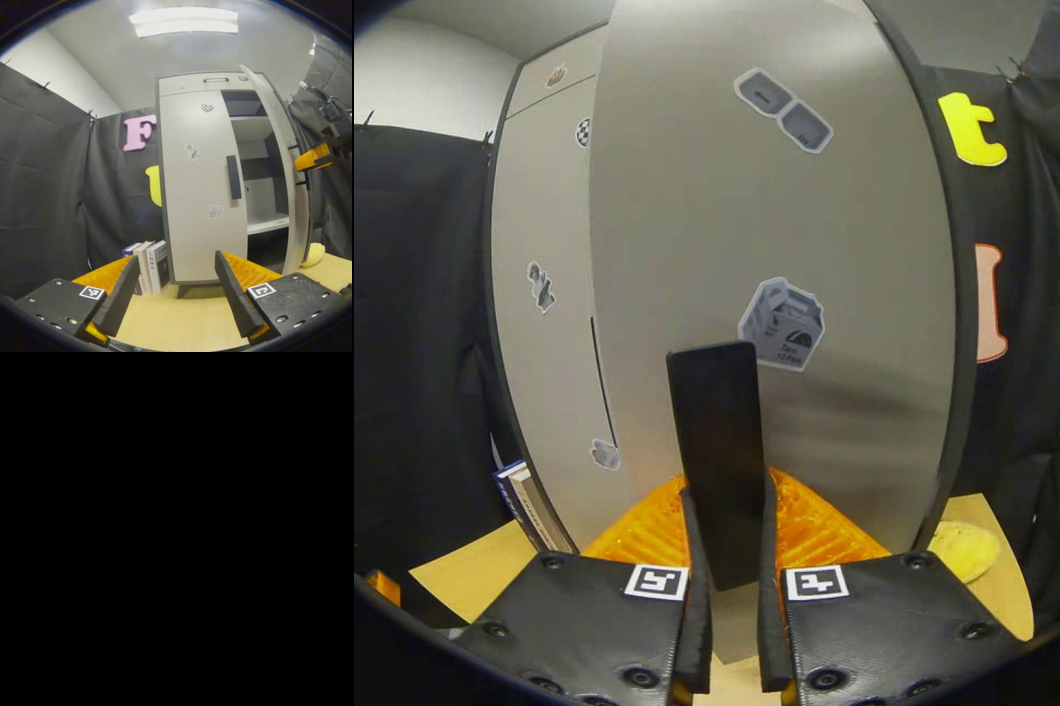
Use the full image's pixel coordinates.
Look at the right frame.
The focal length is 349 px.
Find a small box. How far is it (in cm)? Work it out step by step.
Position in the image: (781, 322)
Endpoints: (747, 309), (818, 343)
Size in pixels = sqrt((818 - 747)^2 + (343 - 309)^2) = 79 px
Physical size: about 3.6 cm
Depth = focal length * physical size / size in pixels = 349 * 3.6 / 79 = 15.9 cm
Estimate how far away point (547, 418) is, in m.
0.188
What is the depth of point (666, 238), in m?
0.146
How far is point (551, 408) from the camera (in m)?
0.186
